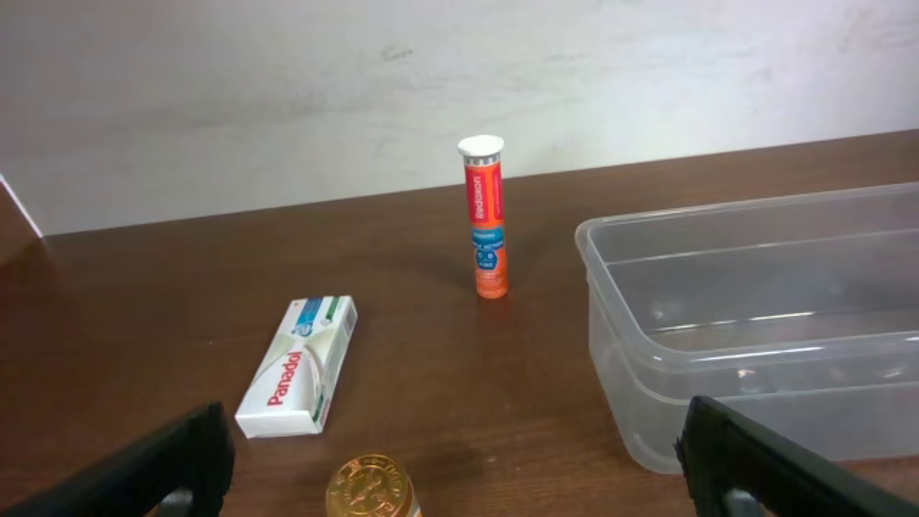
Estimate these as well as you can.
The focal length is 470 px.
If this picture were projected onto a translucent screen, which side would the white Panadol box @ (299, 365) be on for someone watching from behind it: left or right?
a: left b: right

b: right

Suppose someone stood far beyond both objects, looking straight back toward the camera. Which would be nearer to them, the white cap @ (481, 145) or the small gold-capped bottle @ (371, 487)?
a: the small gold-capped bottle b: the white cap

b: the white cap

Suppose the photo is turned upside down. Does the small gold-capped bottle @ (371, 487) end up nearer the top than the white cap @ (481, 145)?
a: no b: yes

b: yes

